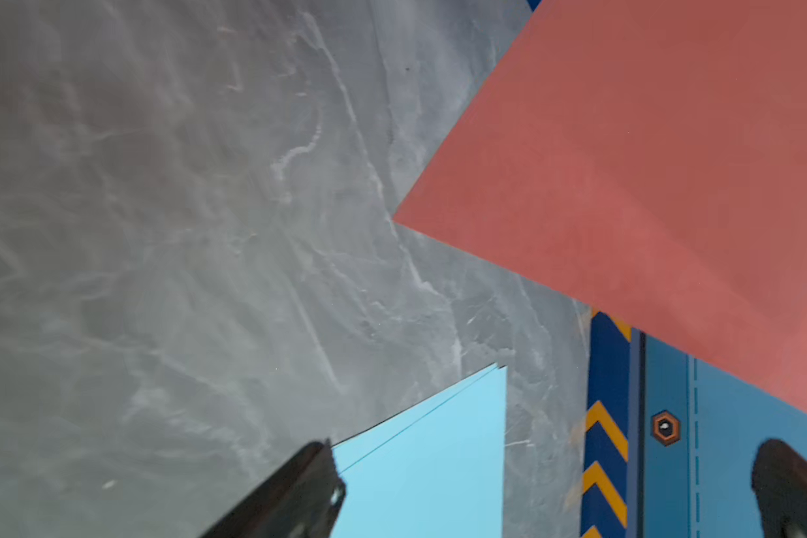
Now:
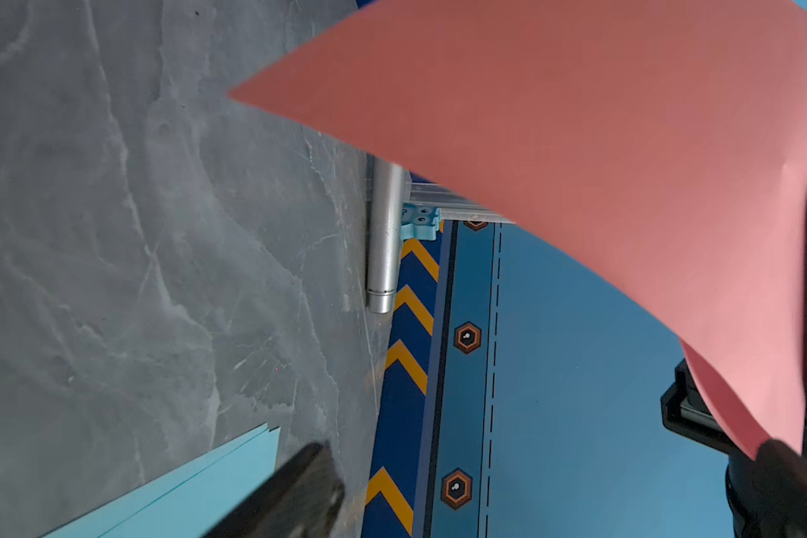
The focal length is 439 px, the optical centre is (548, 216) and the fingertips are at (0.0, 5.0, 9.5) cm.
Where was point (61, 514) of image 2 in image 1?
[381, 414]
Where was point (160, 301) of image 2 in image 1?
[414, 280]
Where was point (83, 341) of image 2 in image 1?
[376, 311]
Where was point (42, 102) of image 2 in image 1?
[333, 166]
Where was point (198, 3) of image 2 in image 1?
[407, 61]
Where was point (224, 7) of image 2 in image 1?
[424, 56]
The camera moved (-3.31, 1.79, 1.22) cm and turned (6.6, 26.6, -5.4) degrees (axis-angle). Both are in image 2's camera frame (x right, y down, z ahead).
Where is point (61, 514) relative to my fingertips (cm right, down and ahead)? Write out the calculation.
Match in image 1: (381, 414)
Lens distortion: small, but non-square pixels can throw off triangulation
Depth ≈ 15.2 cm
Right of the camera ≈ -16.9 cm
Down from the camera ≈ 9.7 cm
Offset = (right, down, depth) − fingertips = (-16.9, 9.7, 15.2) − (0.0, 5.0, 9.5) = (-16.9, 4.7, 5.7) cm
Between the fingers? no
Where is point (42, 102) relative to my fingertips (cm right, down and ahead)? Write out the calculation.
Match in image 1: (333, 166)
Lens distortion: small
With the camera's turn undone = (333, 166) rotated by (-6.6, -26.6, 5.4) degrees = (-14, 164)
Parallax in y = 164 − 102 = 62 px
Pixels from centre = 164 − 216 = -52 px
Depth = (focal length × move down − pixels from centre × move ahead) ÷ parallax = (439 × 1.79 − (-52) × 1.22) ÷ 62 = (785.81 − (-63.44)) ÷ 62 = 849.25 ÷ 62 = 13.7 cm
Right of the camera ≈ -15.8 cm
Down from the camera ≈ -3.3 cm
Offset = (right, down, depth) − fingertips = (-15.8, -3.3, 13.7) − (0.0, 5.0, 9.5) = (-15.8, -8.3, 4.2) cm
Between the fingers? no
